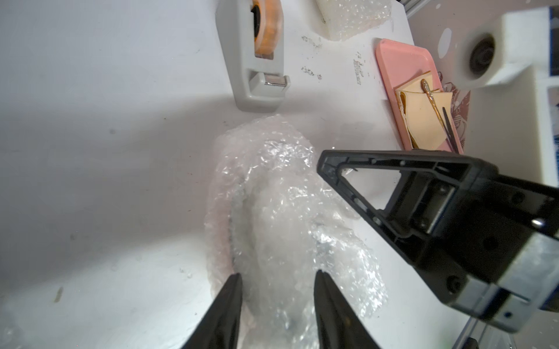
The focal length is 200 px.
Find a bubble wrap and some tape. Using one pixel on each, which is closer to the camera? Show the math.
Bubble wrap: pixel (350, 16), depth ≈ 24.9 cm
Tape: pixel (270, 21), depth ≈ 17.7 cm
Comparison: 17.7 < 24.9
Closer to the camera: tape
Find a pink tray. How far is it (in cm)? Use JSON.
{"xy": [404, 61], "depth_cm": 45.3}
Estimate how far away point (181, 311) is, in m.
0.15
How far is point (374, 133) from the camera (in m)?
0.34
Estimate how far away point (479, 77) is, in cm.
11.2
